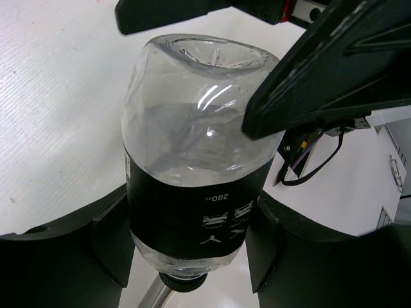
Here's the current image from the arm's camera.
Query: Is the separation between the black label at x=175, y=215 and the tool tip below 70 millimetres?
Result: Yes
